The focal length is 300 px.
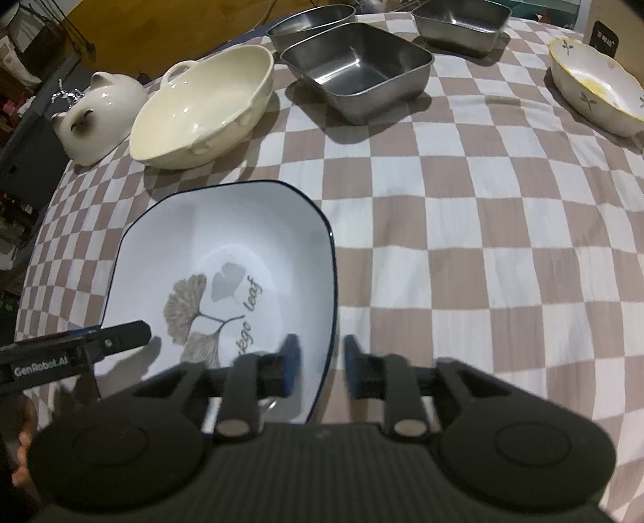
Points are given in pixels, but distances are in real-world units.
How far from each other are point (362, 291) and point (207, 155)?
18.3cm

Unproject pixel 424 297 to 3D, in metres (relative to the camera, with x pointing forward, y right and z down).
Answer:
(0.178, 0.063, 0.014)

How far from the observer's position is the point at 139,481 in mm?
35

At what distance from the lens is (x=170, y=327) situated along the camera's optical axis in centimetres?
21.5

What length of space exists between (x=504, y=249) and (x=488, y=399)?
147 millimetres

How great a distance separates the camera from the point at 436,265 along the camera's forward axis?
18.3 centimetres

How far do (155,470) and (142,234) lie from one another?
0.696 feet

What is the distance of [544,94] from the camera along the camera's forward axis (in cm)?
20.6

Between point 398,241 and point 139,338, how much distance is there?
0.624ft

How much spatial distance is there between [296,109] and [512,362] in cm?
28.8

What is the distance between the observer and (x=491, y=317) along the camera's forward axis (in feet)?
0.535

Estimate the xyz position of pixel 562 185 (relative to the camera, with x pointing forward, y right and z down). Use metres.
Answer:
(0.175, 0.193, -0.072)

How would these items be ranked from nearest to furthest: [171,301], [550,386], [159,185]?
1. [550,386]
2. [171,301]
3. [159,185]

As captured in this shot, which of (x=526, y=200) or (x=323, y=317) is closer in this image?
(x=323, y=317)

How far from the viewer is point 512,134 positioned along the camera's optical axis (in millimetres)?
200

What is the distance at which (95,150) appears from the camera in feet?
1.142

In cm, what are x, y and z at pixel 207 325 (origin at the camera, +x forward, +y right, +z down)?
(20.9, -8.5, 3.8)

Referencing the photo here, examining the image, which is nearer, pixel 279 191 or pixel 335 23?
pixel 279 191

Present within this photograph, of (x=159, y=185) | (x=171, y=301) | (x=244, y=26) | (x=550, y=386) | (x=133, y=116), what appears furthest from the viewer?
(x=244, y=26)

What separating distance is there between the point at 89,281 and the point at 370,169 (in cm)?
32.8

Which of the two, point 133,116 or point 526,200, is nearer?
point 526,200

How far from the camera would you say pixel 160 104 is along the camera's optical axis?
0.285 meters

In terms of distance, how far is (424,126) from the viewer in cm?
22.4
